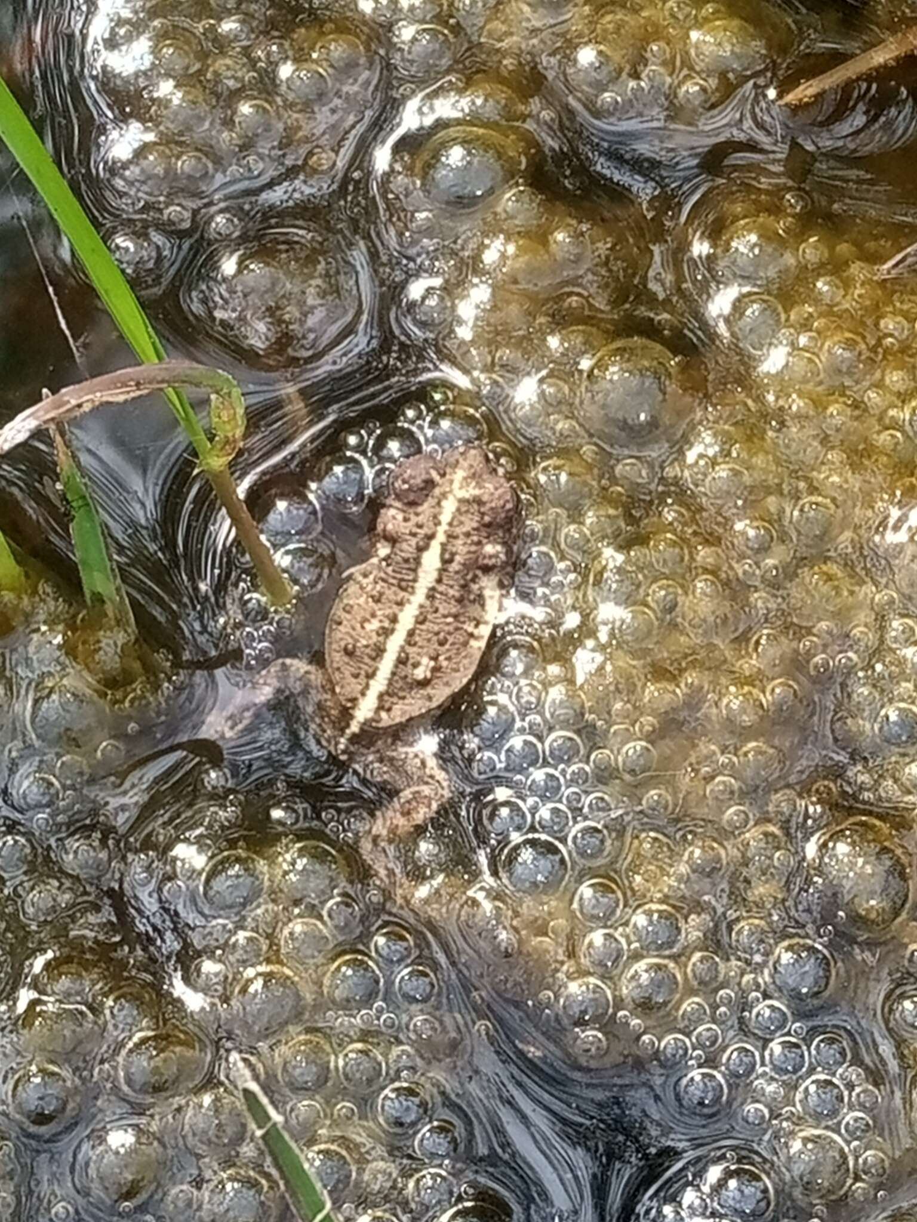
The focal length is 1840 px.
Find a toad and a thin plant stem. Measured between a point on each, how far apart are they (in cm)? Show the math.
Toad: at (411, 632), depth: about 12.5 cm
Thin plant stem: at (91, 543), depth: about 11.1 cm
Gap in the image plane: about 2.0 cm
Depth gap = 12.5 - 11.1 = 1.4 cm
Total distance = sqrt(gap in the image plane^2 + depth gap^2) = sqrt(2.0^2 + 1.4^2) = 2.4 cm
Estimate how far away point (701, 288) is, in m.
0.126
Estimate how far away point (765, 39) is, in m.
0.126
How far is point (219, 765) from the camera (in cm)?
12.1
